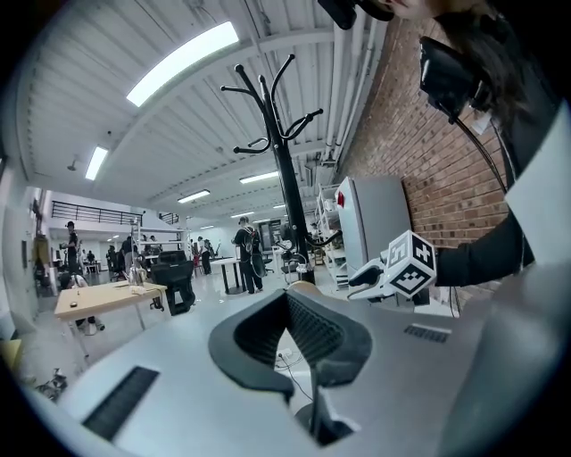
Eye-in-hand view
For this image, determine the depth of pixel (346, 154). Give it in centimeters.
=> 232.8 cm
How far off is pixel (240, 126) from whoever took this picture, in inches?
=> 70.3 in
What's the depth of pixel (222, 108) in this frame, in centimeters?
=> 138.1 cm
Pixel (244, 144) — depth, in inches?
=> 88.4 in
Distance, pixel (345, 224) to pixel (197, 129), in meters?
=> 2.512 m
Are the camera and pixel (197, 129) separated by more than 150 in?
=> no
